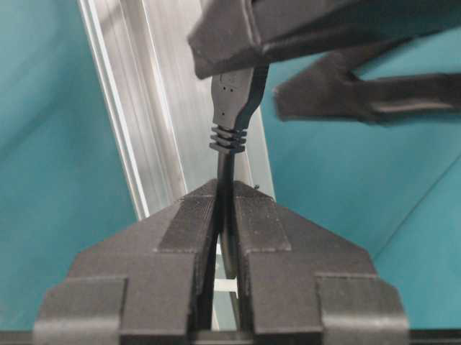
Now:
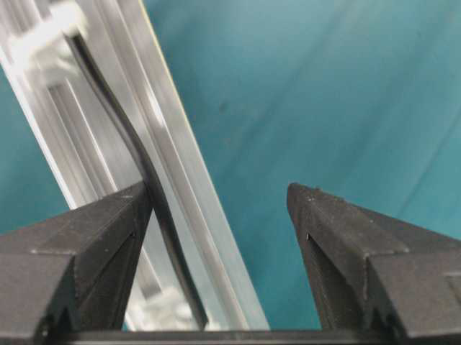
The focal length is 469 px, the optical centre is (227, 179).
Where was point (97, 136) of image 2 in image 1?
[160, 59]
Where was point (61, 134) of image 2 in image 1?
[125, 49]
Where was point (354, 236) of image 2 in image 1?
on the gripper
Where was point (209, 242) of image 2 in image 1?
hidden
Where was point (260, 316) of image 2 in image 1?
hidden
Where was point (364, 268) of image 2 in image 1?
on the gripper
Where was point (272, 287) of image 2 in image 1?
hidden
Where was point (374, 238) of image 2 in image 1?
on the gripper
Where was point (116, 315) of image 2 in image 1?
on the gripper
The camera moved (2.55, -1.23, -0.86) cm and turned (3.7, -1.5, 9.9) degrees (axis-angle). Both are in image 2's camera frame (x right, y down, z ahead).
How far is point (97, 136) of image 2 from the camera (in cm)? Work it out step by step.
Same point in image 1: (160, 59)
Lens distortion: small
With the camera's turn undone = (160, 59) rotated by (-3.7, 1.5, -9.9) degrees = (157, 103)
Disparity in x = 157 - 97 = 60 px
Pixels from centre = 157 - 227 = -70 px
Depth = (focal length * move right - pixels from centre * move ahead) / disparity = (469 * 2.55 - (-70) * (-0.86)) / 60 = (1195.95 - 60.2) / 60 = 1135.75 / 60 = 18.9 cm
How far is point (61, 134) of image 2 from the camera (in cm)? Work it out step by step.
Same point in image 1: (125, 49)
Lens distortion: small
With the camera's turn undone = (125, 49) rotated by (-3.7, 1.5, -9.9) degrees = (121, 99)
Disparity in x = 121 - 61 = 60 px
Pixels from centre = 121 - 227 = -106 px
Depth = (focal length * move right - pixels from centre * move ahead) / disparity = (469 * 2.55 - (-106) * (-0.86)) / 60 = (1195.95 - 91.16) / 60 = 1104.79 / 60 = 18.4 cm
